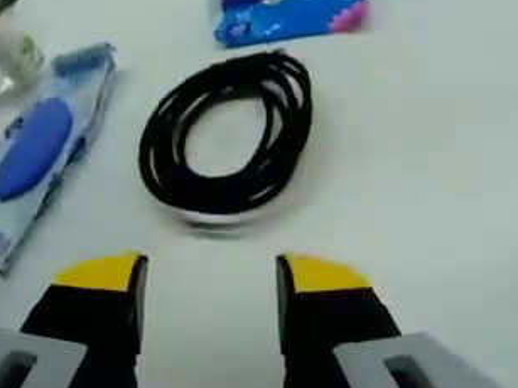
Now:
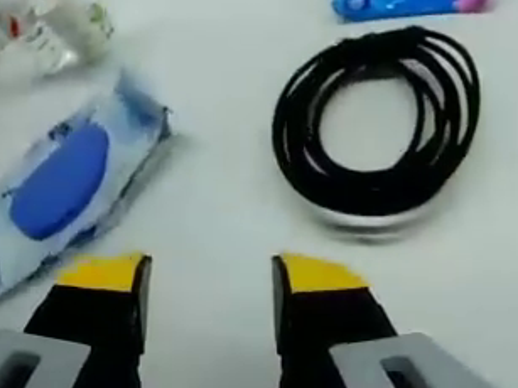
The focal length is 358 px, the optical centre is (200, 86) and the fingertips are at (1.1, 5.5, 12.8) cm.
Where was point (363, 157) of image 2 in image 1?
[219, 165]
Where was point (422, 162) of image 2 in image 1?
[262, 168]
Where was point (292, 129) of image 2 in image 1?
[159, 144]
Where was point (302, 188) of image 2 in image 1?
[163, 195]
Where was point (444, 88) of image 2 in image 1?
[290, 105]
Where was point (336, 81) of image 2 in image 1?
[201, 104]
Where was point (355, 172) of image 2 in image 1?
[209, 178]
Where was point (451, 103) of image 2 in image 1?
[293, 117]
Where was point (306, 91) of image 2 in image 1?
[174, 112]
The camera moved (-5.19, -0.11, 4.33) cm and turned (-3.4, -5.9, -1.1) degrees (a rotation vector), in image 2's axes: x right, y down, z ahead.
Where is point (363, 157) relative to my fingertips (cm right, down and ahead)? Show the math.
Match in image 1: (219, 165)
Lens distortion: too large to triangulate
Estimated depth: about 16.9 cm
Right of the camera: about 8.4 cm
Down from the camera: about 3.7 cm
Offset = (right, down, depth) - fingertips = (8.4, 3.7, 16.9) - (1.1, 5.5, 12.8) = (7.3, -1.8, 4.1) cm
Would the fingertips close on that exact spot? no
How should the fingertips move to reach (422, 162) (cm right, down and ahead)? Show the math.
Match in image 1: (262, 168)
Lens distortion: too large to triangulate
Estimated depth: about 14.1 cm
Right of the camera: about 10.3 cm
Down from the camera: about 3.5 cm
Offset = (right, down, depth) - fingertips = (10.3, 3.5, 14.1) - (1.1, 5.5, 12.8) = (9.2, -2.0, 1.3) cm
Would the fingertips close on that exact spot? no
